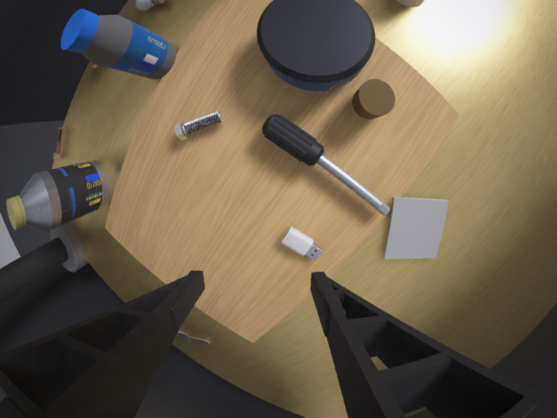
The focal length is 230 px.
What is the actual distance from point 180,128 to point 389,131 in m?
0.175

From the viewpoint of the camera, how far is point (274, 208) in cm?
19.7

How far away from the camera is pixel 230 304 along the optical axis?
0.238 metres

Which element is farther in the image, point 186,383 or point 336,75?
point 186,383

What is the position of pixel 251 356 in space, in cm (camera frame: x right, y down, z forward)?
(-3.8, 20.4, 26.6)

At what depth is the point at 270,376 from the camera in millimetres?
277

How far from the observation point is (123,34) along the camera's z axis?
3.85 inches

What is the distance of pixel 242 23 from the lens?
15.2 centimetres

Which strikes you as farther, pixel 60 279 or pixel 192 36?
pixel 60 279

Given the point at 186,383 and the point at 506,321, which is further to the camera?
the point at 186,383

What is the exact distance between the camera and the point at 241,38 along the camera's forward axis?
156 millimetres

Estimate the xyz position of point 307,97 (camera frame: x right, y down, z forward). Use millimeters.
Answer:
(23, -90, 166)

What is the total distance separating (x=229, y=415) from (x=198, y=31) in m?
0.728

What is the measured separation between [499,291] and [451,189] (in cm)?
19.2

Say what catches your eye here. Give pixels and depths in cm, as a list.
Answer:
- cylinder (373, 99): 13.4 cm
- bolt (201, 123): 17.2 cm
- can (316, 42): 12.2 cm
- plug (301, 244): 19.2 cm
- screwdriver (313, 154): 15.9 cm
- bottle (118, 44): 10.0 cm

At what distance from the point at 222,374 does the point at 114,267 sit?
0.240 m

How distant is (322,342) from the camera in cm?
24.0

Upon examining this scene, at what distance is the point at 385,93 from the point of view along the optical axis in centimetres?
13.1
